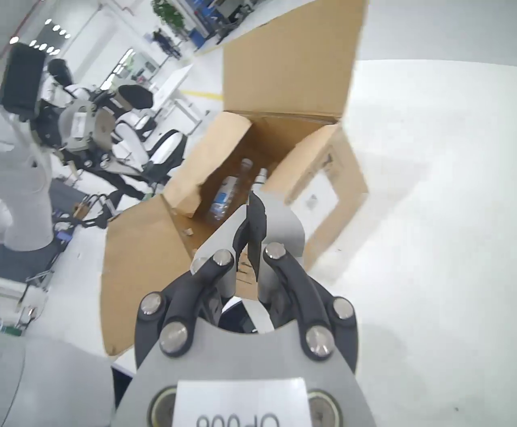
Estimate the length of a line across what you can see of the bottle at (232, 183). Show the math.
Real size ≈ 16.4 cm
Edges: (212, 220), (246, 158)
Apparent size = √((246 − 212)² + (220 − 158)²) = 71 px
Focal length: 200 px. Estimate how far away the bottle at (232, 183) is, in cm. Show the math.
Distance = focal length × real size / apparent size = 200 × 16.4 / 71 = 46.2 cm
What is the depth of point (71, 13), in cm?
403.7
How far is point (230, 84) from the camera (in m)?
0.380
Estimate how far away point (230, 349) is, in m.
0.055
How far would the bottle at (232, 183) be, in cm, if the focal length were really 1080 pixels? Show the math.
Distance = focal length × real size / apparent size = 1080 × 16.4 / 71 = 249.5 cm
